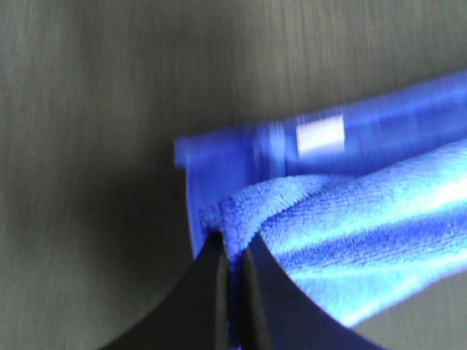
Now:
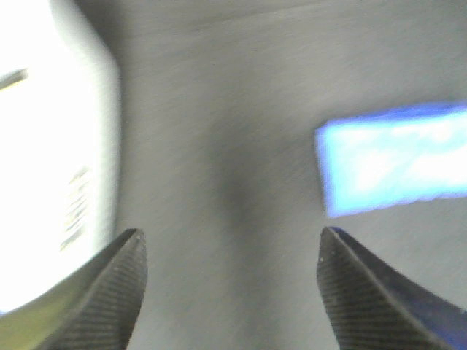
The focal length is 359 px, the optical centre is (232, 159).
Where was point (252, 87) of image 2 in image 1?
[217, 13]
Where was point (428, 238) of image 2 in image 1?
out of view
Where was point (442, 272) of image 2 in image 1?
out of view
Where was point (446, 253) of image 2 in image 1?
out of view
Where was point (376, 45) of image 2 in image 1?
out of view
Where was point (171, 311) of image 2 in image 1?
out of view
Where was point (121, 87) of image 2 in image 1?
out of view
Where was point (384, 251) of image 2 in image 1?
out of view
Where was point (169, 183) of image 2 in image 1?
out of view
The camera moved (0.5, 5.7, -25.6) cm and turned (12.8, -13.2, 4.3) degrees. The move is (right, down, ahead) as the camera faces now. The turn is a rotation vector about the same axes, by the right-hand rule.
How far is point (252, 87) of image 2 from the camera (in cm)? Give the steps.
In image 1: (217, 13)
Lens distortion: small
Without the rotation = (217, 13) rotated by (-12.8, 13.2, -4.3) degrees = (292, 97)
Shift in x = 292 - 252 = 40 px
Pixels from centre = 292 - 232 = 60 px
Depth = (focal length * move right - pixels from centre * move ahead) / shift = (359 * 0.5 - 60 * (-25.6)) / 40 = (179.5 - (-1536)) / 40 = 1715.5 / 40 = 42.9 cm
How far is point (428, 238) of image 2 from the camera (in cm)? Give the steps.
In image 1: out of view, so can't triangulate
Depth ≈ 40.4 cm
